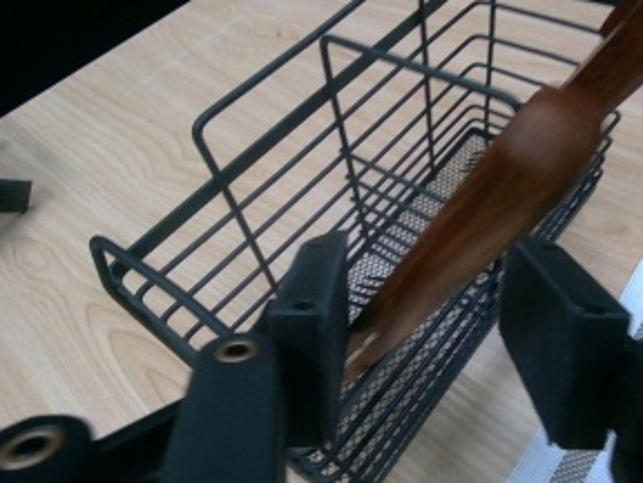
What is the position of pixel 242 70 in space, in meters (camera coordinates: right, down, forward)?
(-0.068, -0.150, 0.438)

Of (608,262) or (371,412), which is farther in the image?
(608,262)

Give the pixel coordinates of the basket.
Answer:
[199,124]

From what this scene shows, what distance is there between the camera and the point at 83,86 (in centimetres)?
47.4

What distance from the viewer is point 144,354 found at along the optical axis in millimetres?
282

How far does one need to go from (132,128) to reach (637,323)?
0.389 meters

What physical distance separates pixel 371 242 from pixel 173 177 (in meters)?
0.169

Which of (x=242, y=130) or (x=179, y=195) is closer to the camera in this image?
(x=179, y=195)

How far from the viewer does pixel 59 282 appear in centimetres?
32.9

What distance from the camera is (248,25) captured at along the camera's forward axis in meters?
0.485

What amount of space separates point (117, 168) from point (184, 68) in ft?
0.422

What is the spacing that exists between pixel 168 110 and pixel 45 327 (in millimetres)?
201

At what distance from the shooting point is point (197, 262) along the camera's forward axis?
12.42 inches

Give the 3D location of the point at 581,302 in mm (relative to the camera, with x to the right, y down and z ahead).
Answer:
(40, 9, 70)

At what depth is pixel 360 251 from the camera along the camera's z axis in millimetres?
280

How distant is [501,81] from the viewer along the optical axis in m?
0.360

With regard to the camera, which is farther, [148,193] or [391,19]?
[391,19]

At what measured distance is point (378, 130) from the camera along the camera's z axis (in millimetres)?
355
